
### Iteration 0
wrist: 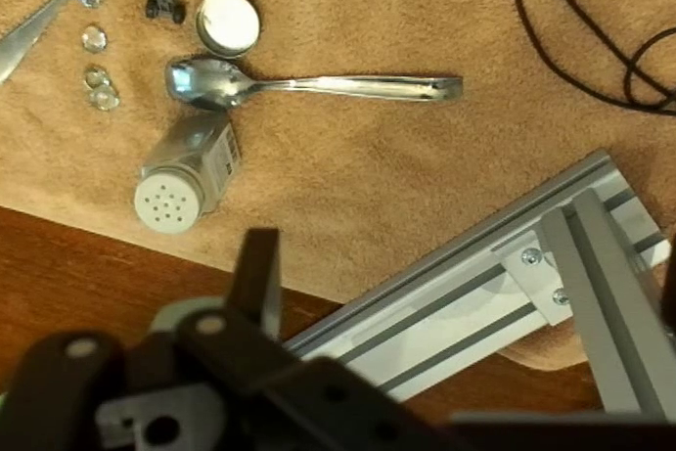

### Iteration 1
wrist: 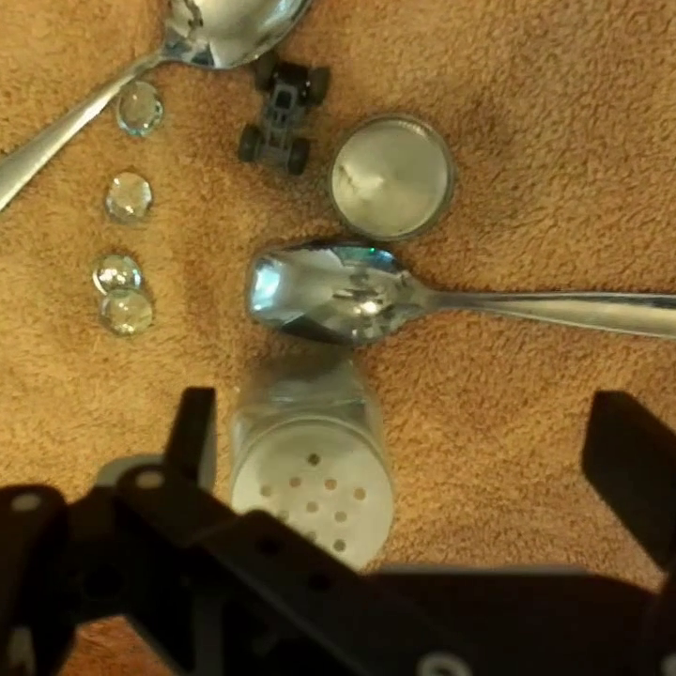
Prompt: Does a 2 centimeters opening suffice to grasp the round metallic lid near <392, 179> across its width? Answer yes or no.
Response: no

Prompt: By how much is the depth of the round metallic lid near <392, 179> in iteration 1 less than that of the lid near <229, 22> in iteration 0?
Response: 23.0 centimeters

